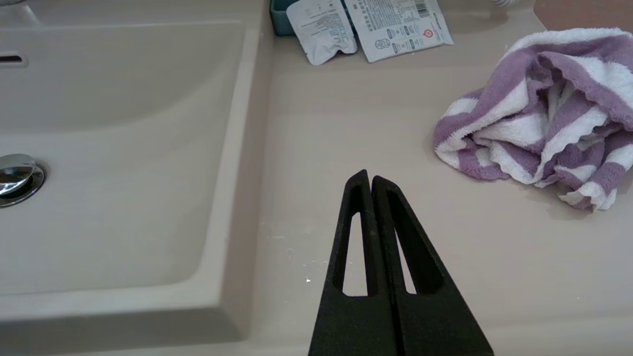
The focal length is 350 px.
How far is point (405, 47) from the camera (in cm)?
42.6
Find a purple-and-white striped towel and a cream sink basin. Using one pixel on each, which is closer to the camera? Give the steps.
Purple-and-white striped towel: at (566, 112), depth ≈ 29.2 cm
Cream sink basin: at (105, 182), depth ≈ 39.2 cm
Depths: 29.2 < 39.2
Answer: purple-and-white striped towel
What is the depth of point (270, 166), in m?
0.338
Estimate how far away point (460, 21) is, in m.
0.472
